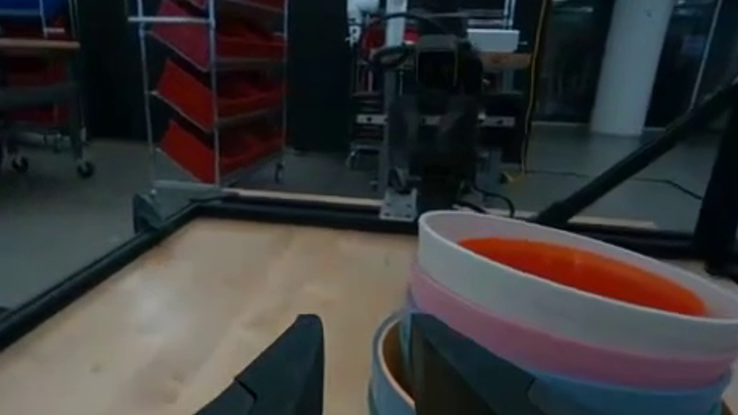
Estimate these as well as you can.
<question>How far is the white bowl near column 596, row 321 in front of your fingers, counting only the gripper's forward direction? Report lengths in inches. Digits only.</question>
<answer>2.6</answer>
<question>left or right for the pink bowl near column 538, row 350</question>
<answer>right</answer>
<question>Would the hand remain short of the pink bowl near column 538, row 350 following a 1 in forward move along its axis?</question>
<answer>Yes</answer>
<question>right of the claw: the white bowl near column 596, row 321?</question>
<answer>Yes</answer>
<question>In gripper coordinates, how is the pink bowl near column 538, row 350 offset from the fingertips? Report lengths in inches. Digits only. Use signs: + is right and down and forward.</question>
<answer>(2.7, 1.8, 2.7)</answer>
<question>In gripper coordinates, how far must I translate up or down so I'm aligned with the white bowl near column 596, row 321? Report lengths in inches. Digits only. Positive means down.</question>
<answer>1.2</answer>
